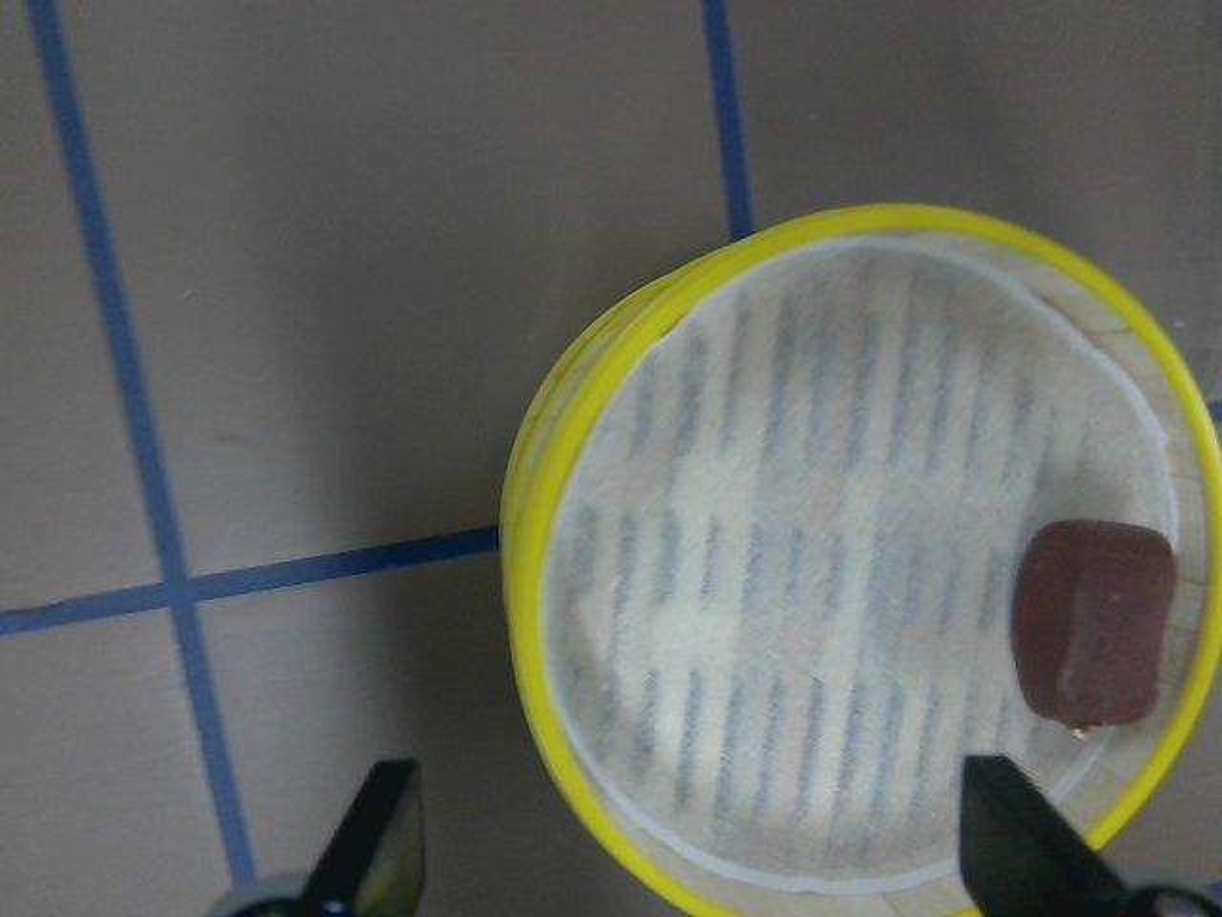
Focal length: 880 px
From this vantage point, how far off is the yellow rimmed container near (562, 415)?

23.7 cm from the camera.

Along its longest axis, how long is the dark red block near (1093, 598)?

Probably 6.2 cm.

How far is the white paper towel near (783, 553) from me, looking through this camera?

28.7 cm or so.

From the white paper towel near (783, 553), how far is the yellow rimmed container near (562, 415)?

approx 9.5 cm

